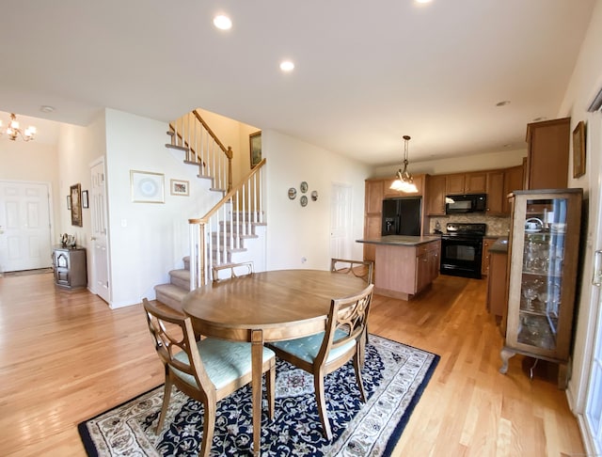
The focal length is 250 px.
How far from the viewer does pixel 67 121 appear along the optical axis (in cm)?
376

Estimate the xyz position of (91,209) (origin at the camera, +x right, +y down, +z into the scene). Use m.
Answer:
(-3.33, -0.31, 3.96)

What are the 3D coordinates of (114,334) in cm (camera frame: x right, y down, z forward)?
(-200, 113, 267)

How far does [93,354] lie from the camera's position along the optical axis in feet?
7.44

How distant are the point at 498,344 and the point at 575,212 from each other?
146cm

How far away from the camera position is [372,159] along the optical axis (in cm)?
613

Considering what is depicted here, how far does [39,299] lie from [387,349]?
4.94 metres

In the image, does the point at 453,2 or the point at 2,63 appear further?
the point at 2,63

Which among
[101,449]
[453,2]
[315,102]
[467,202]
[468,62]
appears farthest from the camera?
[467,202]

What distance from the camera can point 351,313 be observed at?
57.9 inches

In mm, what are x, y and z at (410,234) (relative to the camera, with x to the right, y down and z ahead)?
(2597, 145, 5895)

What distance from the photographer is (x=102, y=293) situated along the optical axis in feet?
12.3

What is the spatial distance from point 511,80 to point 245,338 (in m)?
3.44

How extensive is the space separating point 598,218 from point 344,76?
7.30 ft

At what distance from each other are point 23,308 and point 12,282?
2.07 meters

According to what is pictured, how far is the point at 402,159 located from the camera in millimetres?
6059

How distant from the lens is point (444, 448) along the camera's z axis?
53.3 inches

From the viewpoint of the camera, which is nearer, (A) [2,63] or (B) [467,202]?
(A) [2,63]

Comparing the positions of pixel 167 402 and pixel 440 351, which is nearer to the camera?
pixel 167 402

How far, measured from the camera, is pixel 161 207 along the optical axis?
384 centimetres

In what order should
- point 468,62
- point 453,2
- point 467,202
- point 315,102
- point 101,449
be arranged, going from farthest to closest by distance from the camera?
point 467,202 > point 315,102 > point 468,62 > point 453,2 > point 101,449

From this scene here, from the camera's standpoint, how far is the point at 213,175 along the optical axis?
4.46 metres

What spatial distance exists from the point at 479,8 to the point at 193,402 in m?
3.25
